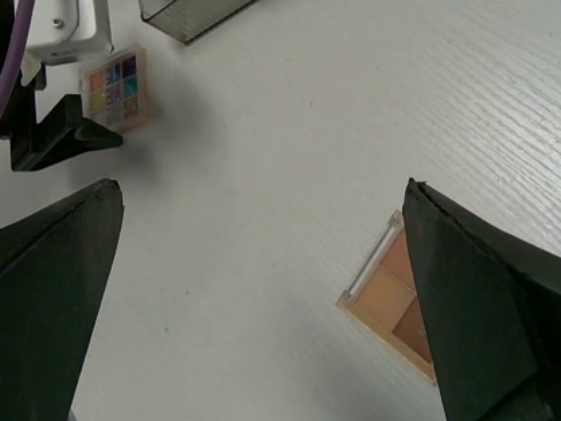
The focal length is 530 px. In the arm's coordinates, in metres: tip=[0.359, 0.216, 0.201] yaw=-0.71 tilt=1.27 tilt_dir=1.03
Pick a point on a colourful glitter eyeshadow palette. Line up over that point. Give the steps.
Colourful glitter eyeshadow palette: pixel (115, 89)
Spot straight below the gripper: (419, 259)
Gap right in the picture ≈ -0.252 m
Gap up in the picture ≈ 0.155 m
Picture right, in the arm's axes = (cos(yaw), sin(yaw)) = (cos(-0.71), sin(-0.71)) = (0.758, -0.652)
Picture up, in the arm's axes = (-sin(yaw), cos(yaw)) = (0.652, 0.758)
Move = gap right · picture right + gap up · picture up = -0.252 · (0.758, -0.652) + 0.155 · (0.652, 0.758) = (-0.090, 0.282) m
New position = tip + move = (0.359, 0.216) + (-0.090, 0.282) = (0.269, 0.498) m
Length of the move = √((-0.090)² + 0.282²) = 0.296 m
Lined up already (within 0.02 m)? 0.296 ≥ 0.02, so no
